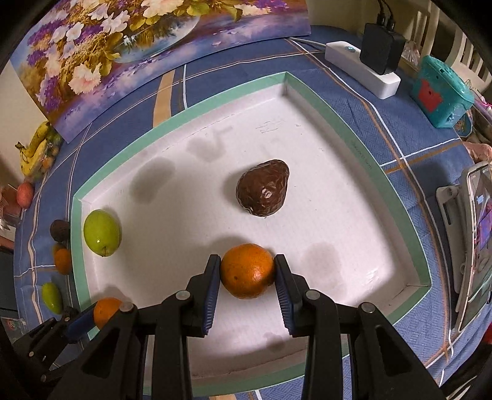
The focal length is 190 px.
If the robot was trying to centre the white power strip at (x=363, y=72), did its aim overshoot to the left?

yes

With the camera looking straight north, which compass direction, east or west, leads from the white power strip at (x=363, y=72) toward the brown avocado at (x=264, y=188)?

west

